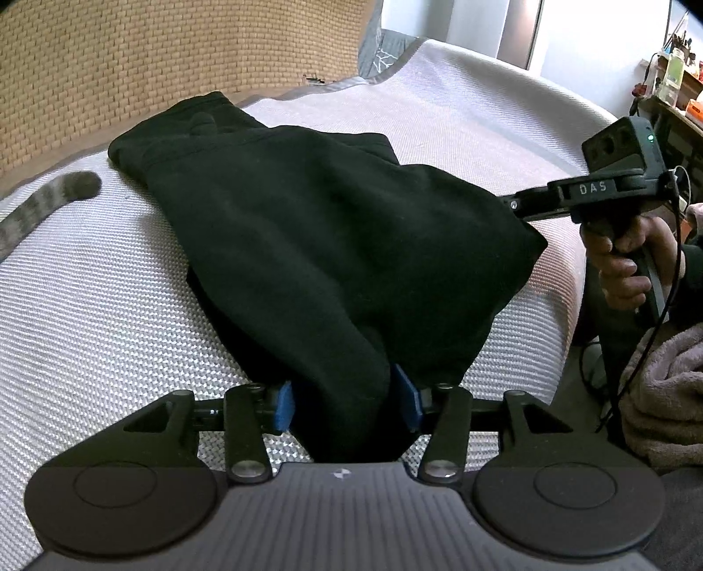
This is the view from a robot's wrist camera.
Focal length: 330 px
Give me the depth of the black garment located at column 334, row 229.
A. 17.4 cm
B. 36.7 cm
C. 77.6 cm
A
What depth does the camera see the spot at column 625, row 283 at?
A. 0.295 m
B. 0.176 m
B
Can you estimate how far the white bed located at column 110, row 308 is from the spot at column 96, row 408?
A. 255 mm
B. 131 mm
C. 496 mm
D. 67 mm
D
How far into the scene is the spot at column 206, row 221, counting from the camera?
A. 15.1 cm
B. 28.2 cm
A
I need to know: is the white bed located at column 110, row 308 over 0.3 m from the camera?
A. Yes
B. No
B
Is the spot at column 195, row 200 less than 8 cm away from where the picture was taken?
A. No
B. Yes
A
